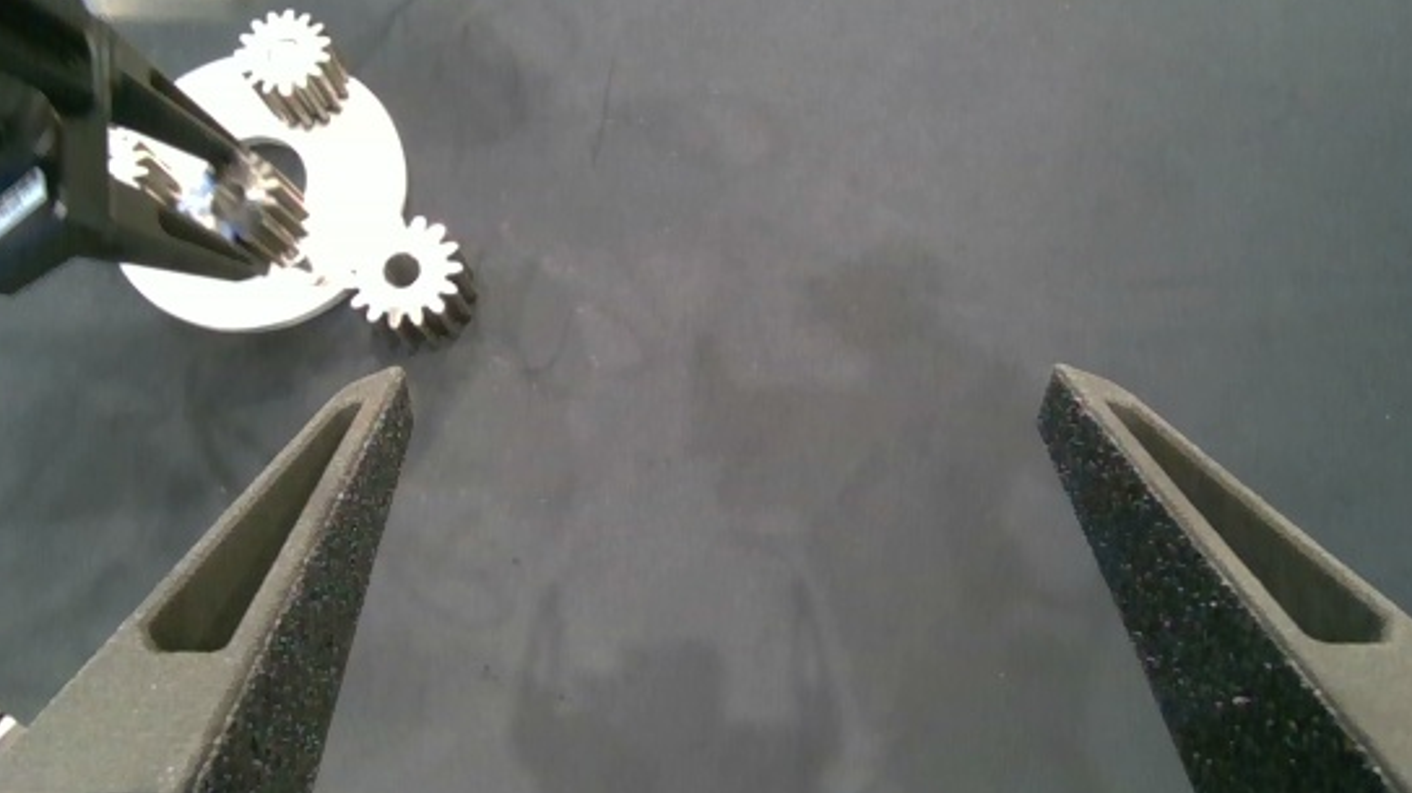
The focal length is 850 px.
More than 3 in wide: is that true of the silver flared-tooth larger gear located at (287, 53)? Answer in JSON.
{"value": false}
